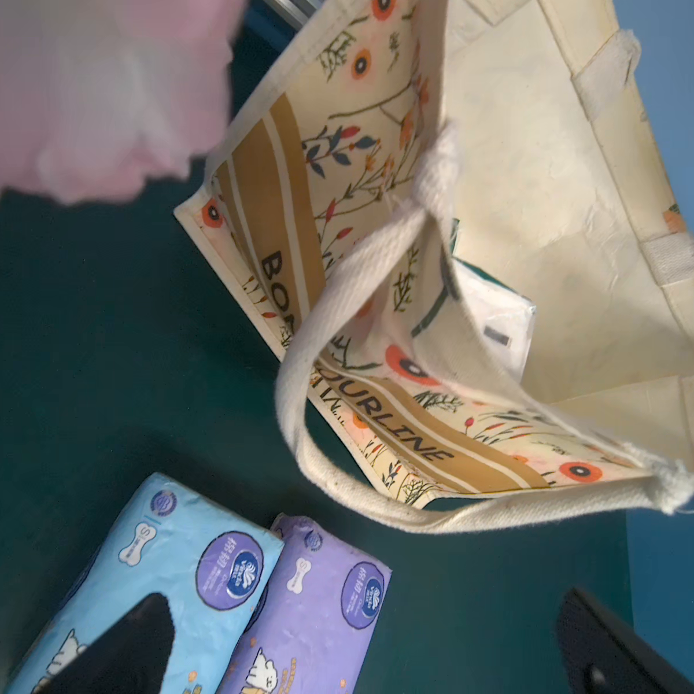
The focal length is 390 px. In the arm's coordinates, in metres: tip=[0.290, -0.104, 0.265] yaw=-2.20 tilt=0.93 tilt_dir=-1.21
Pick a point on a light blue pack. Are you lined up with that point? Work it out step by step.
Light blue pack: pixel (178, 547)
Where the gripper would land if it went straight down: (187, 517)
Gap right in the picture ≈ -0.003 m
Gap up in the picture ≈ -0.016 m
Picture right, in the arm's axes = (cos(yaw), sin(yaw)) = (cos(-2.20), sin(-2.20)) = (-0.589, -0.808)
Picture up, in the arm's axes = (-sin(yaw), cos(yaw)) = (0.808, -0.589)
Move = gap right * picture right + gap up * picture up = -0.003 * (-0.589, -0.808) + (-0.016) * (0.808, -0.589) = (-0.011, 0.012) m
New position = tip + move = (0.290, -0.104) + (-0.011, 0.012) = (0.279, -0.092) m
Length of the move = sqrt((-0.011)^2 + 0.012^2) = 0.016 m
Lined up (within 0.02 m)? 0.016 < 0.02, so yes
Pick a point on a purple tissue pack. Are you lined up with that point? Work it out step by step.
Purple tissue pack: pixel (302, 646)
Where the gripper would land if it went straight down: (187, 517)
Gap right in the picture ≈ 0.083 m
Gap up in the picture ≈ -0.083 m
Picture right, in the arm's axes = (cos(yaw), sin(yaw)) = (cos(-2.20), sin(-2.20)) = (-0.589, -0.808)
Picture up, in the arm's axes = (-sin(yaw), cos(yaw)) = (0.808, -0.589)
Move = gap right * picture right + gap up * picture up = 0.083 * (-0.589, -0.808) + (-0.083) * (0.808, -0.589) = (-0.116, -0.018) m
New position = tip + move = (0.290, -0.104) + (-0.116, -0.018) = (0.174, -0.122) m
Length of the move = sqrt((-0.116)^2 + (-0.018)^2) = 0.117 m
Lined up (within 0.02 m)? 0.117 >= 0.02, so no
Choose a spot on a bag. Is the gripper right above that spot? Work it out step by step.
Bag: pixel (321, 220)
Where the gripper would land if it went straight down: (187, 517)
Gap right in the picture ≈ 0.031 m
Gap up in the picture ≈ 0.155 m
Picture right, in the arm's axes = (cos(yaw), sin(yaw)) = (cos(-2.20), sin(-2.20)) = (-0.589, -0.808)
Picture up, in the arm's axes = (-sin(yaw), cos(yaw)) = (0.808, -0.589)
Move = gap right * picture right + gap up * picture up = 0.031 * (-0.589, -0.808) + 0.155 * (0.808, -0.589) = (0.107, -0.116) m
New position = tip + move = (0.290, -0.104) + (0.107, -0.116) = (0.397, -0.220) m
Length of the move = sqrt(0.107^2 + (-0.116)^2) = 0.158 m
Lined up (within 0.02 m)? 0.158 >= 0.02, so no
